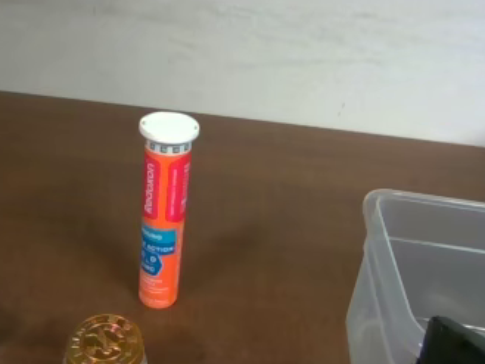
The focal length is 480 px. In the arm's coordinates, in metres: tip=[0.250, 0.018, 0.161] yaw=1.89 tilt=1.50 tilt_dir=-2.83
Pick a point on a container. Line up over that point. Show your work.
Container: at (167, 128)
Spot straight below the gripper: below the picture
Error right in the picture ≈ -0.012 m
Error up in the picture ≈ 0.187 m
Picture right, in the arm's axes = (cos(yaw), sin(yaw)) = (cos(1.89), sin(1.89)) = (-0.314, 0.949)
Picture up, in the arm's axes = (-sin(yaw), cos(yaw)) = (-0.949, -0.314)
Move = error right × picture right + error up × picture up = -0.012 × (-0.314, 0.949) + 0.187 × (-0.949, -0.314) = (-0.174, -0.070) m
Target = tip + move = (0.250, 0.018) + (-0.174, -0.070) = (0.076, -0.052) m
Distance to move = √((-0.174)² + (-0.070)²) = 0.188 m
Already lined up (within 0.02 m)? 0.188 ≥ 0.02, so no
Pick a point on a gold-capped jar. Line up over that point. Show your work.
Gold-capped jar: at (105, 354)
Spot straight below the gripper: below the picture
Error right in the picture ≈ -0.033 m
Error up in the picture ≈ 0.095 m
Picture right, in the arm's axes = (cos(yaw), sin(yaw)) = (cos(1.89), sin(1.89)) = (-0.314, 0.949)
Picture up, in the arm's axes = (-sin(yaw), cos(yaw)) = (-0.949, -0.314)
Move = error right × picture right + error up × picture up = -0.033 × (-0.314, 0.949) + 0.095 × (-0.949, -0.314) = (-0.080, -0.061) m
Target = tip + move = (0.250, 0.018) + (-0.080, -0.061) = (0.170, -0.043) m
Distance to move = √((-0.080)² + (-0.061)²) = 0.101 m
Already lined up (within 0.02 m)? 0.101 ≥ 0.02, so no
